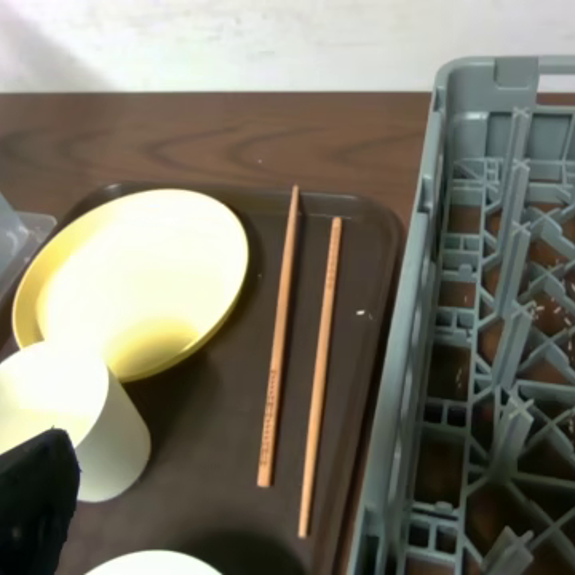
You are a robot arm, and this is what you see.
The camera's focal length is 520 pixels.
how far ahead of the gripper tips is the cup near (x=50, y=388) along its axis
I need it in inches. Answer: 6.4 inches
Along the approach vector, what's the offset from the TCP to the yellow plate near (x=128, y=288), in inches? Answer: 11.8 inches
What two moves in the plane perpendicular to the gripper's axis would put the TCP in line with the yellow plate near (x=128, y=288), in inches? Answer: left by 6.1 inches / down by 4.0 inches
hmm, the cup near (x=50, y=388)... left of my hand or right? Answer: left
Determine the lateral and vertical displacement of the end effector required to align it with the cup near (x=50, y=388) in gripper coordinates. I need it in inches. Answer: left by 6.0 inches / down by 3.9 inches
